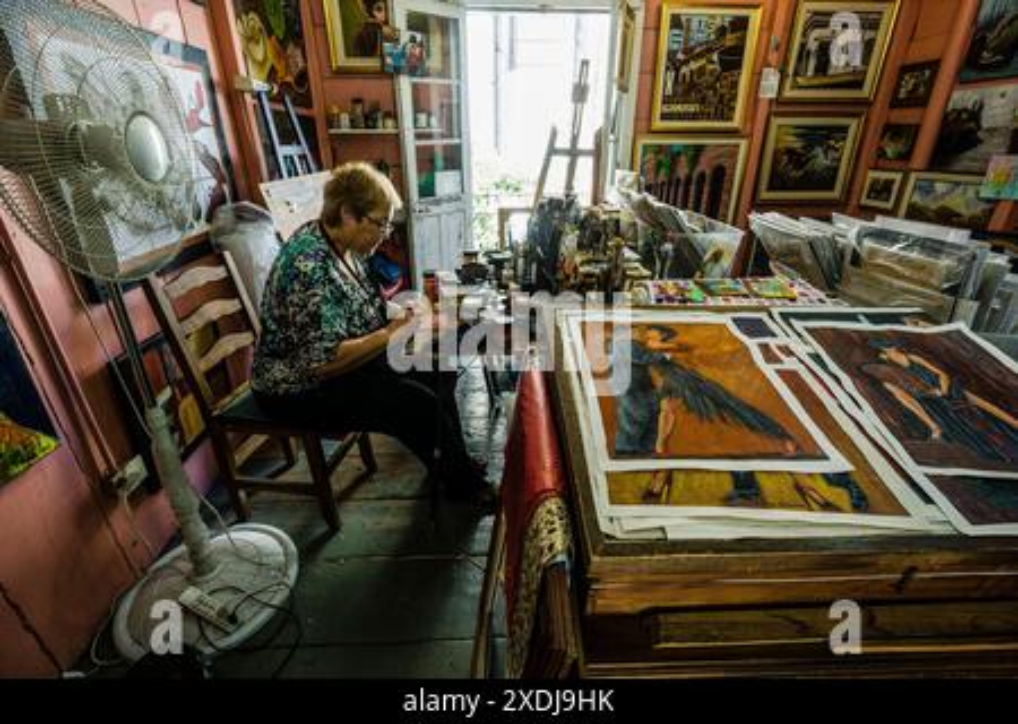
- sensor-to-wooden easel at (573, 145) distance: 8.9 ft
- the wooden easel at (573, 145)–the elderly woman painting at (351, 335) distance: 4.9 ft
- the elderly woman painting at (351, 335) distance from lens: 6.3 ft
